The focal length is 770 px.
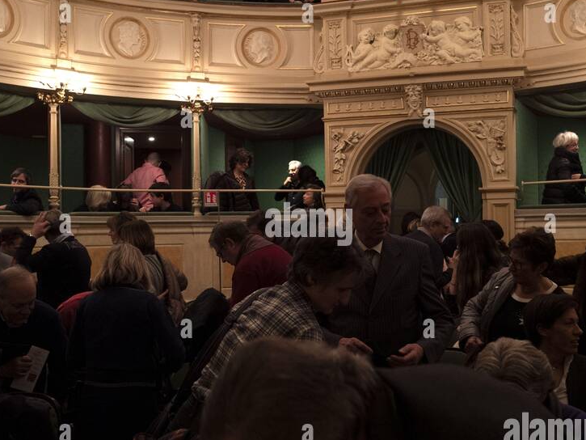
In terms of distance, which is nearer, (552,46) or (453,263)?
(453,263)

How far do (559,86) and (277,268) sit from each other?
26.3 feet

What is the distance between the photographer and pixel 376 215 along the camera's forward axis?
3.01 m

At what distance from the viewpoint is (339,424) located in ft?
3.44

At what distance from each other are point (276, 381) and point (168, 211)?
9849mm

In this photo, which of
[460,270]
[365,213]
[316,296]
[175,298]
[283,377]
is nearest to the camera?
[283,377]

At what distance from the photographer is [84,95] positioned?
11.1 metres

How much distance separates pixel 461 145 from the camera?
438 inches

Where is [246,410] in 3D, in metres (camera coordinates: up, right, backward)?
(-0.27, -0.06, -1.06)

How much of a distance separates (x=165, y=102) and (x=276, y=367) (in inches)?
428

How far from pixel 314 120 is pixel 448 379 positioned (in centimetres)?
1130

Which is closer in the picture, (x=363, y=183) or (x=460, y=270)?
(x=363, y=183)

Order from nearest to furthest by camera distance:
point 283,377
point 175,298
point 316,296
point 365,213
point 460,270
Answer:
point 283,377 → point 316,296 → point 365,213 → point 460,270 → point 175,298

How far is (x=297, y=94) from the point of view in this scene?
11739mm

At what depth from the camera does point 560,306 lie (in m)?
2.70

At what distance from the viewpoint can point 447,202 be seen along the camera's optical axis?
12.1 m

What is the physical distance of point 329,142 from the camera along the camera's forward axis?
11288 mm

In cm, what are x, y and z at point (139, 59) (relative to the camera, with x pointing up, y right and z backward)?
(232, -223, -1143)

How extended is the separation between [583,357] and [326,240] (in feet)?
3.82

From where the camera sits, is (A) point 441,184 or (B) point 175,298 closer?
(B) point 175,298

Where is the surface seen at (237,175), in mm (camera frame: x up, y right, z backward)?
(587, -736, -10276)

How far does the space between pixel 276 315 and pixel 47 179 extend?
468 inches

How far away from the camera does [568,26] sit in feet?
34.0
